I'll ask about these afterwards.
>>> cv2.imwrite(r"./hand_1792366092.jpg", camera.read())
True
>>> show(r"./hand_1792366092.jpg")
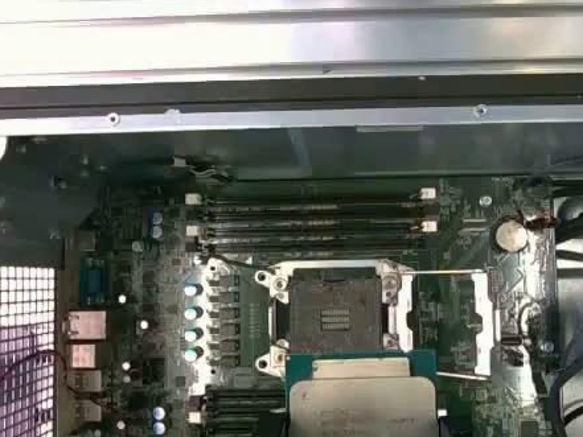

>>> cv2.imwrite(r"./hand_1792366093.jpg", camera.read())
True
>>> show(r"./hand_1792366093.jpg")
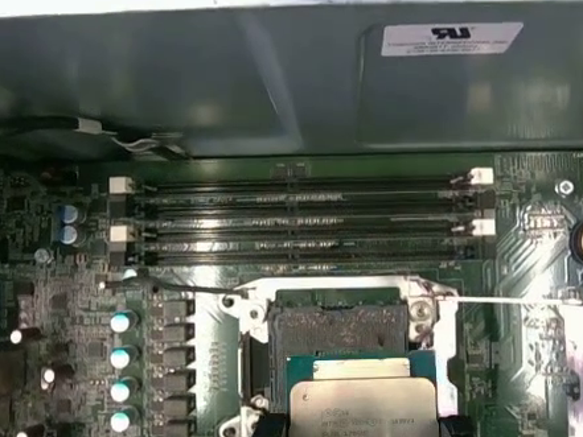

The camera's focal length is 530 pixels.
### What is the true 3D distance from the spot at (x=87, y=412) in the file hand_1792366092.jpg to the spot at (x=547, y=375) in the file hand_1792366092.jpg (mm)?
287 mm

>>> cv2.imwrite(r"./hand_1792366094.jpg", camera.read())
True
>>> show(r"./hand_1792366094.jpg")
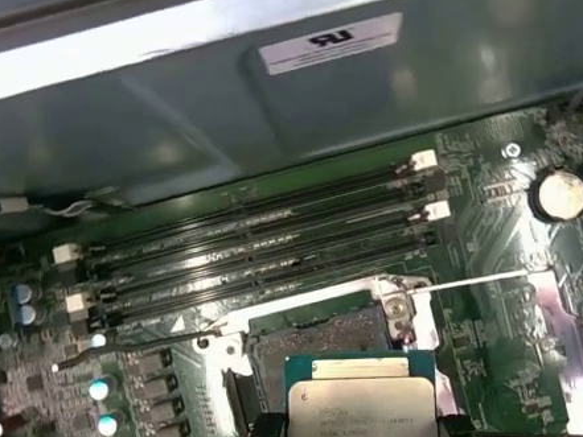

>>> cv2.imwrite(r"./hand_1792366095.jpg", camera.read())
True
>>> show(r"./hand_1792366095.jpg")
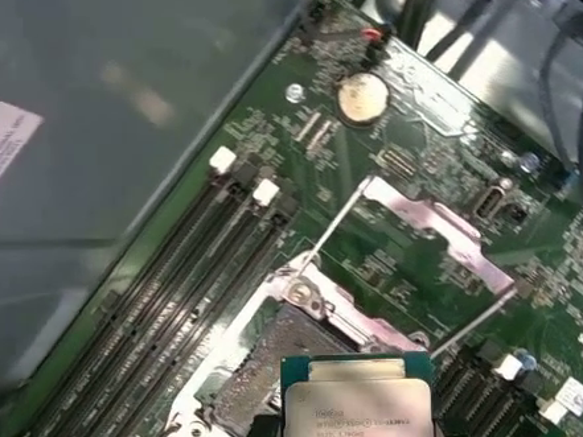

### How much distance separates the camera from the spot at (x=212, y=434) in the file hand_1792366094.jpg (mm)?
218 mm

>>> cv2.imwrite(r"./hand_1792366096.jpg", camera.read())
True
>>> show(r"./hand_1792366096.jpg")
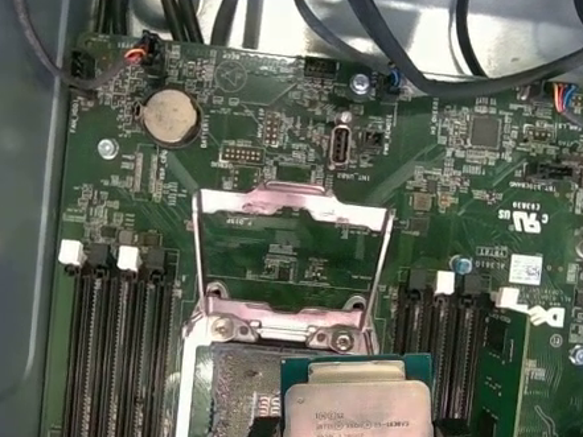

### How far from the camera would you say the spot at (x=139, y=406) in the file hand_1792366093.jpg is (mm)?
227 mm

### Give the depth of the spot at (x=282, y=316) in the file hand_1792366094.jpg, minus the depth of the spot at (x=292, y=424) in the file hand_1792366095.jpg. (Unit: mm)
68 mm

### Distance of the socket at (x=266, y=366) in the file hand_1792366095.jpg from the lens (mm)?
211 mm

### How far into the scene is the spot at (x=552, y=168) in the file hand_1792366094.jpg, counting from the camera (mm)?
208 mm

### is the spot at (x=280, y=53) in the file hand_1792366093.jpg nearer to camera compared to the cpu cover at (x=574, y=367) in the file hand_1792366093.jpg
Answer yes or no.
yes

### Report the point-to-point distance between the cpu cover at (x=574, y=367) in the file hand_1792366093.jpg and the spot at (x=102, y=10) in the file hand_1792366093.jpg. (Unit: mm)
173 mm

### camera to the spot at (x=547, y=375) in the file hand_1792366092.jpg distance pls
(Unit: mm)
316 mm

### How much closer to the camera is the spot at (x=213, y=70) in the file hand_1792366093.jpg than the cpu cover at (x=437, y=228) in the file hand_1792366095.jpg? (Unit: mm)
71 mm

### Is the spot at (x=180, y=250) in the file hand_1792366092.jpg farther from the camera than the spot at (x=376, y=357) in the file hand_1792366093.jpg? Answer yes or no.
yes

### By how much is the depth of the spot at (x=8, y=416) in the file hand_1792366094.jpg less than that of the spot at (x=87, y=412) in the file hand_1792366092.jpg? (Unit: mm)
99 mm

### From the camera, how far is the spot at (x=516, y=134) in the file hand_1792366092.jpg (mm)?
239 mm

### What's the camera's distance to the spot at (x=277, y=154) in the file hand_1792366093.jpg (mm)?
232 mm

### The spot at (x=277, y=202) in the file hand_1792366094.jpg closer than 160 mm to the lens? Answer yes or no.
no

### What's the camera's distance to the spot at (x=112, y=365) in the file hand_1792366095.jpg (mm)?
216 mm

